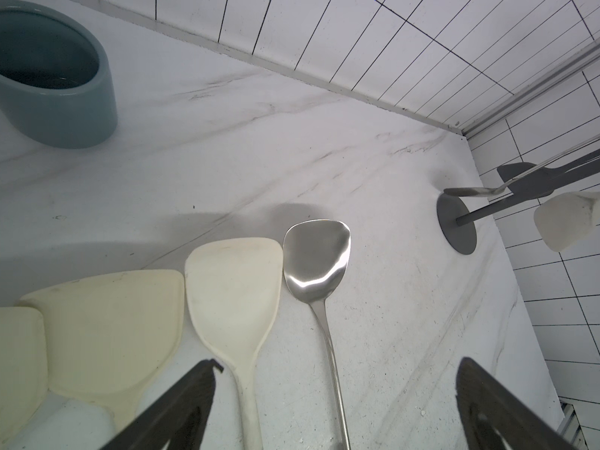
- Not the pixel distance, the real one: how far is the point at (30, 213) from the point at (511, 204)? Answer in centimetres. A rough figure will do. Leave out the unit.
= 65
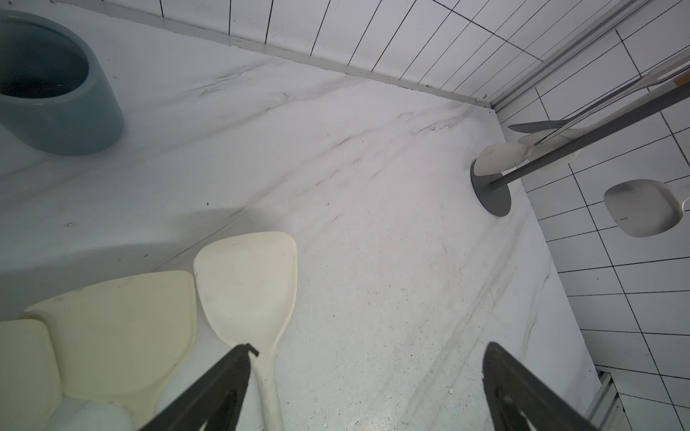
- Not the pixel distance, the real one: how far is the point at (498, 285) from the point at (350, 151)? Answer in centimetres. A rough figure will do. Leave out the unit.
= 38
